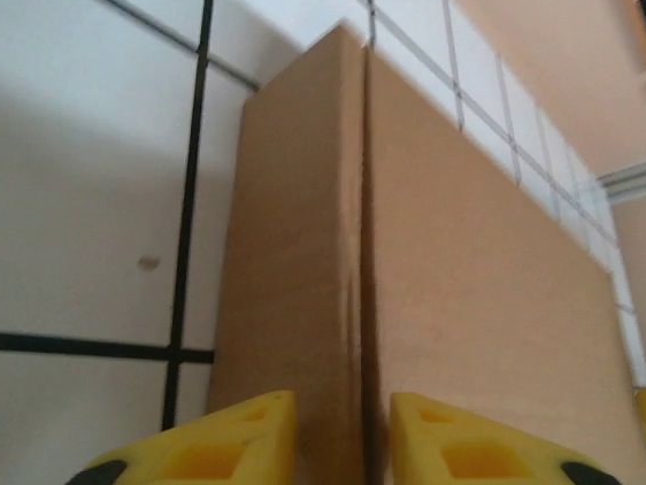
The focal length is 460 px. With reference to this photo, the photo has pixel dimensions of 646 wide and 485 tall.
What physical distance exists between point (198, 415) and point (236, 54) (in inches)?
4.91

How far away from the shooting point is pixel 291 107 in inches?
5.44

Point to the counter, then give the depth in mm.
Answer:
[74,224], 113 mm

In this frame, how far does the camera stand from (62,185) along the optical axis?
0.113 metres

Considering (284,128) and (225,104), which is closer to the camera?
(284,128)

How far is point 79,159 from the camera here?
4.63 inches

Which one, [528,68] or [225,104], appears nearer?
[225,104]

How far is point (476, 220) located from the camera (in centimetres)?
16.2

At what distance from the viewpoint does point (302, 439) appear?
9.5 cm

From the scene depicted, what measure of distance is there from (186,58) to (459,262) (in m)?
0.111

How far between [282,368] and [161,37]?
0.364 ft

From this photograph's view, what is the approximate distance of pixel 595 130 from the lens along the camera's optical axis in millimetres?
608

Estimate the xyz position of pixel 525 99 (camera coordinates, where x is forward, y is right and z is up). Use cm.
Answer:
(46.5, 21.1, 14.9)

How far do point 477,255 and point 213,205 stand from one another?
89 mm

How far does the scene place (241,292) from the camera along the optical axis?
0.418ft

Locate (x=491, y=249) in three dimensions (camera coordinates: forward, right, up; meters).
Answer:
(0.164, 0.061, -0.003)

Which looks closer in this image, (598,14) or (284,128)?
(284,128)

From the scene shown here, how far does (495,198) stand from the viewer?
0.598 feet
